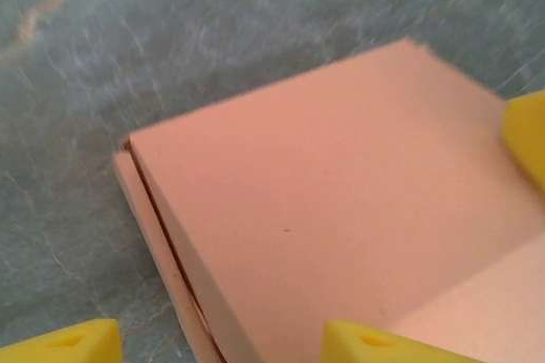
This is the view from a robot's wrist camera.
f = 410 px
Q1. Is the box at (335, 218) on the gripper's line, within 2 cm?
A) No
B) Yes
A1. A

Q2. Forward distance along the gripper's axis, fingertips to the box at (335, 218)?
A) 4.7 cm
B) 7.9 cm
A2. A

